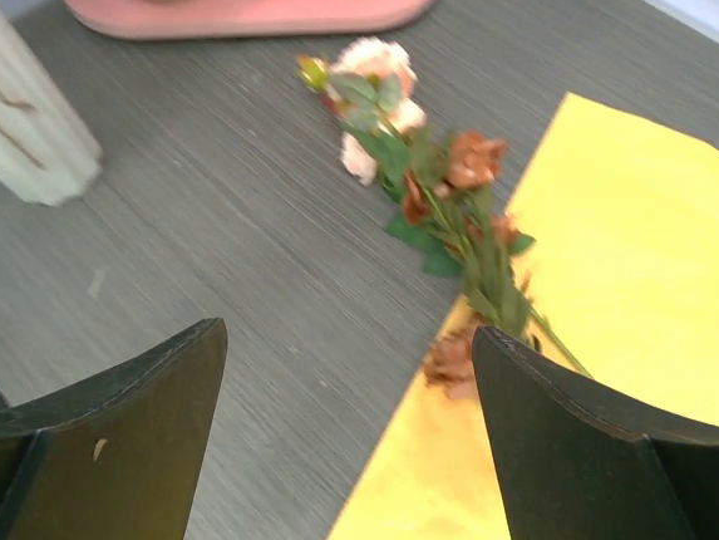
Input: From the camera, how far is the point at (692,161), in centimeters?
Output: 44.1 centimeters, roughly.
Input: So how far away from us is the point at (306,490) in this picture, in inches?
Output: Maybe 12.9 inches.
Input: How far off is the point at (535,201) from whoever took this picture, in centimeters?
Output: Depth: 42.2 centimeters.
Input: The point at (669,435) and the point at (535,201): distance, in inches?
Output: Roughly 15.0 inches.
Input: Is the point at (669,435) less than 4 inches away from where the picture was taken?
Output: yep
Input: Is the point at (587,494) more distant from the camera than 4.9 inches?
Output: nope
